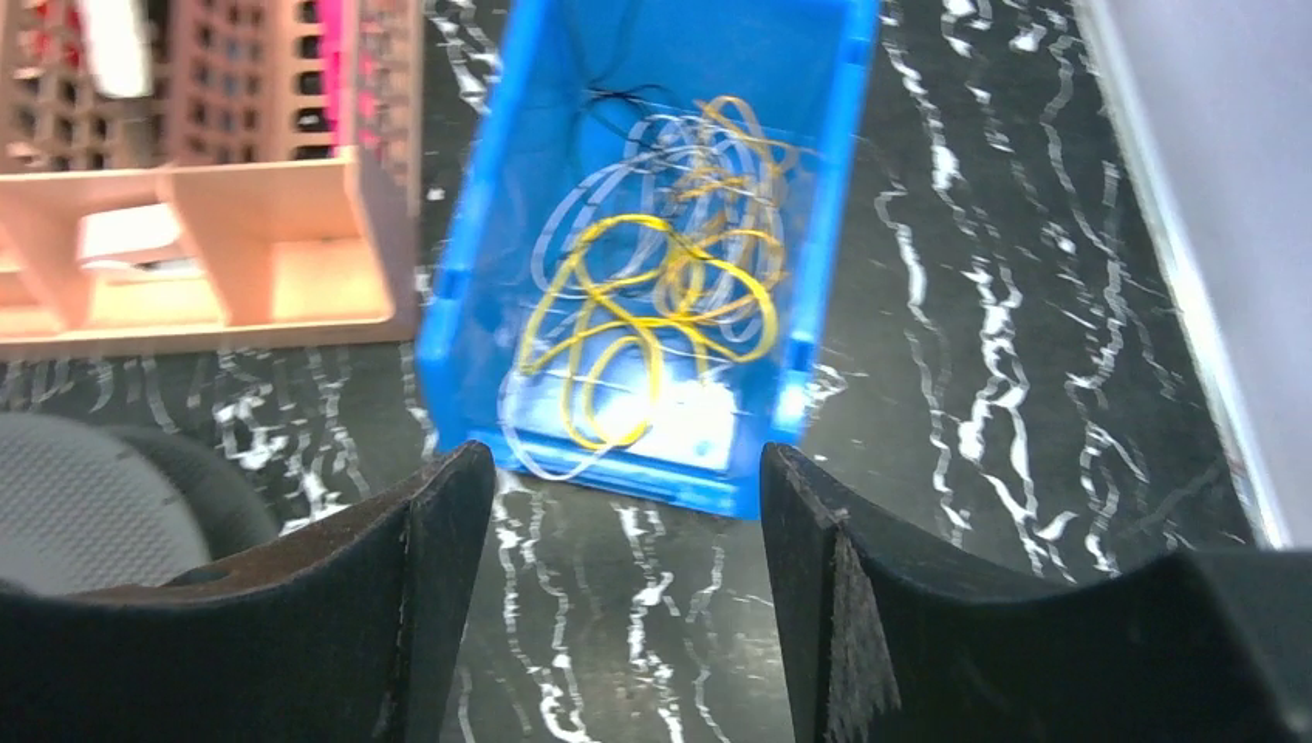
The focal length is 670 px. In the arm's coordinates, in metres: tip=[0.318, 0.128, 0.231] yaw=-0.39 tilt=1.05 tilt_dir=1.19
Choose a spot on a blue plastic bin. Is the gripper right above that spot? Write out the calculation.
Blue plastic bin: pixel (777, 53)
Going straight down, the gripper lands at: (643, 480)
Error right in the picture ≈ 0.068 m
Error up in the picture ≈ 0.203 m
Picture right, in the arm's axes = (cos(yaw), sin(yaw)) = (cos(-0.39), sin(-0.39)) = (0.925, -0.380)
Picture up, in the arm's axes = (-sin(yaw), cos(yaw)) = (0.380, 0.925)
Move = error right × picture right + error up × picture up = 0.068 × (0.925, -0.380) + 0.203 × (0.380, 0.925) = (0.140, 0.162) m
New position = tip + move = (0.318, 0.128) + (0.140, 0.162) = (0.458, 0.290) m
Length of the move = √(0.140² + 0.162²) = 0.214 m
Lined up (within 0.02 m)? 0.214 ≥ 0.02, so no
